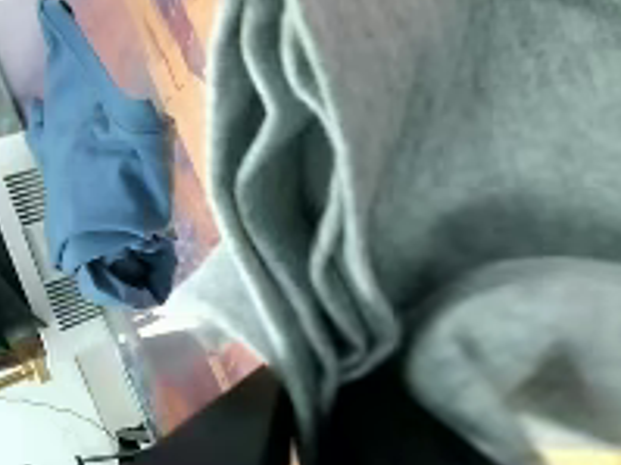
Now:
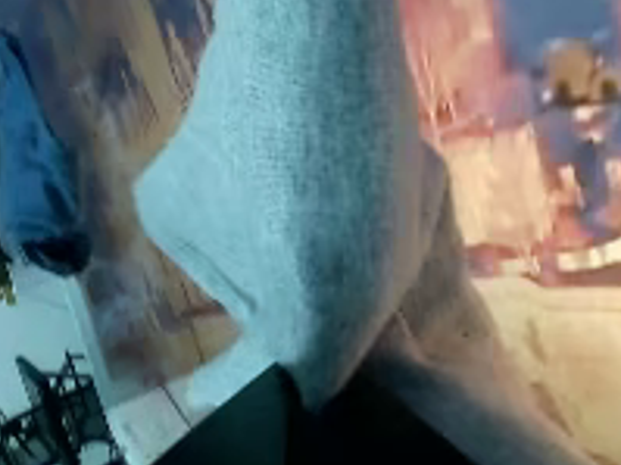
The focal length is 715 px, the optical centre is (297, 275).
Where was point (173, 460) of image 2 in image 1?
on the gripper
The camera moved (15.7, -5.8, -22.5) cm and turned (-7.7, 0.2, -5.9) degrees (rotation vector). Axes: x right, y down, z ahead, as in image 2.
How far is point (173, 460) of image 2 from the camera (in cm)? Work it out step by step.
In image 1: it moves with the camera, so can't triangulate
Depth ~ 12.9 cm
